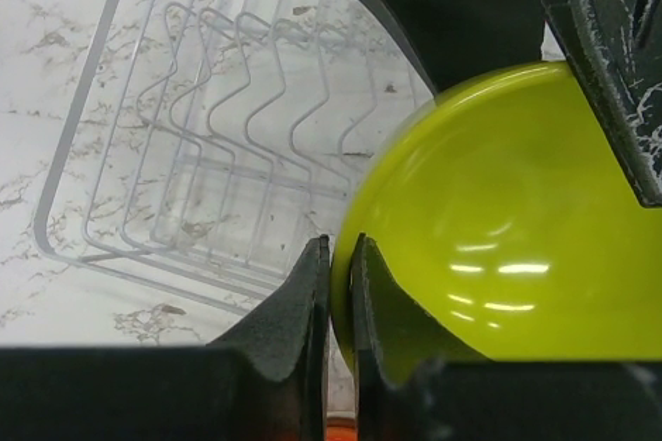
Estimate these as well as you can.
> If an object at the centre and the lime green bowl seen at (507, 223) were listed from left to right, would the lime green bowl seen at (507, 223) be listed after or before the centre object?
After
> Scanning the photo from its left edge to its right, does the centre come after or before the lime green bowl seen at (507, 223)?
Before
